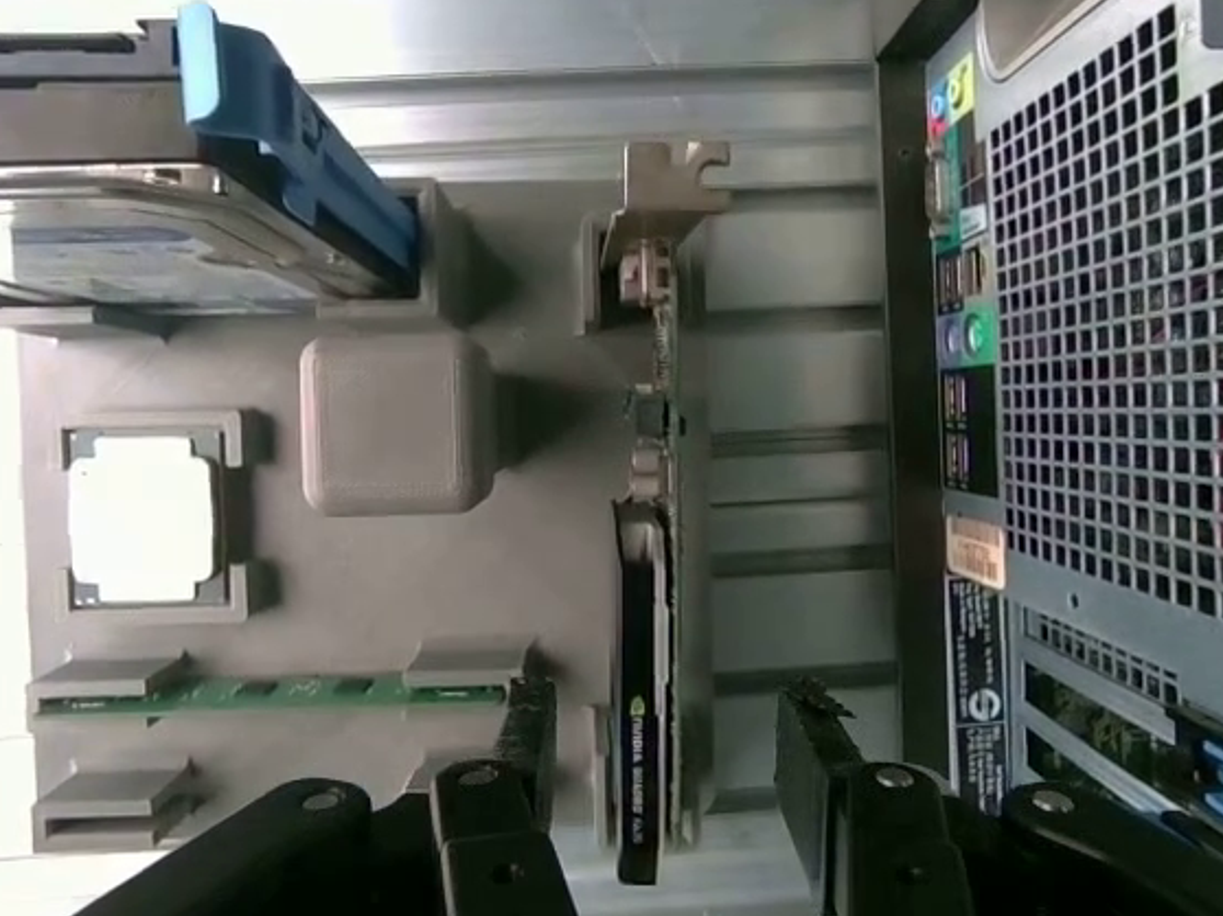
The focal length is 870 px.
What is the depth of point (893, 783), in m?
0.101
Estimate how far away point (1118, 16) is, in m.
0.170
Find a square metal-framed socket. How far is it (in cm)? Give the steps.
Pixel: (158, 478)
Edges: (162, 413), (162, 623)
Size in the image = 623 − 413 = 210 px
Real size ≈ 6.4 cm
Distance from the camera = focal length × real size ÷ size in the image = 870 × 6.4 ÷ 210 = 26.5 cm
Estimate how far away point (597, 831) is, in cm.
27.9
